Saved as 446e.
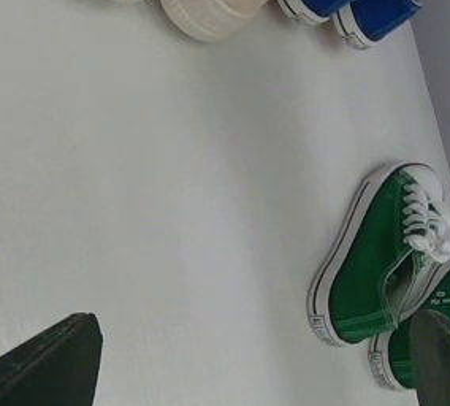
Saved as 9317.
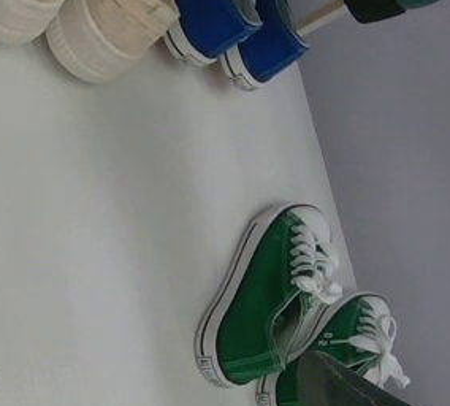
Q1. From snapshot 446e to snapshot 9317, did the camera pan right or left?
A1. right

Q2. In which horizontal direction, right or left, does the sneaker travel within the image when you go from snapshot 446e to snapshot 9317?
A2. left

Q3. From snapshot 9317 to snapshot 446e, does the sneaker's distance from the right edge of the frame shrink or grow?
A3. shrink

